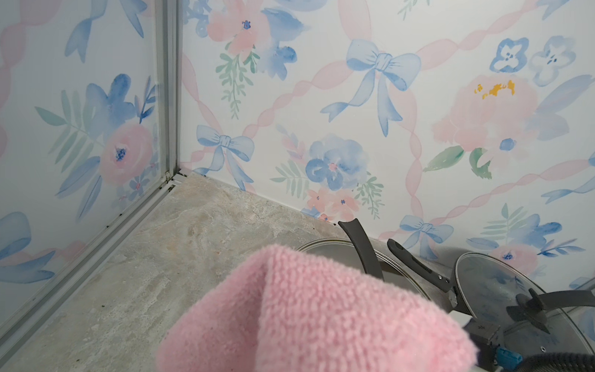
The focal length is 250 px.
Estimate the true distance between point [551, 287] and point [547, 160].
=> I'd say 436 millimetres.
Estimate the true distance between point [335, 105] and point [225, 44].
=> I'd say 247 millimetres.
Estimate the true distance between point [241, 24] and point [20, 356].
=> I'd say 566 millimetres.
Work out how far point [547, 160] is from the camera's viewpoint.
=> Close to 533 millimetres.
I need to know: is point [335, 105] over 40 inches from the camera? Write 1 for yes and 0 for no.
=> 0
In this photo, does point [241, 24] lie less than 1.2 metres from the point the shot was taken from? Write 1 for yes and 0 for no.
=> 1
